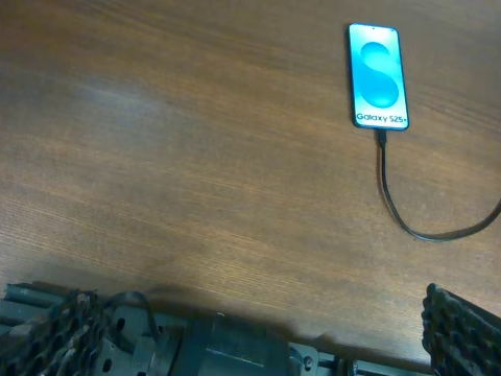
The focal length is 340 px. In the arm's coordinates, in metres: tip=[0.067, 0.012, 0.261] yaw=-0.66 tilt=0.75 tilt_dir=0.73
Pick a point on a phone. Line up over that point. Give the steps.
Phone: at (376, 67)
Spot straight below the gripper: (221, 291)
Error right in the picture ≈ 0.194 m
Error up in the picture ≈ 0.293 m
Picture right, in the arm's axes = (cos(yaw), sin(yaw)) = (cos(-0.66), sin(-0.66)) = (0.790, -0.613)
Picture up, in the arm's axes = (-sin(yaw), cos(yaw)) = (0.613, 0.790)
Move = error right · picture right + error up · picture up = 0.194 · (0.790, -0.613) + 0.293 · (0.613, 0.790) = (0.333, 0.113) m
New position = tip + move = (0.067, 0.012) + (0.333, 0.113) = (0.400, 0.125) m
Length of the move = √(0.333² + 0.113²) = 0.352 m
Lined up before moving (within 0.02 m)? 0.352 ≥ 0.02, so no
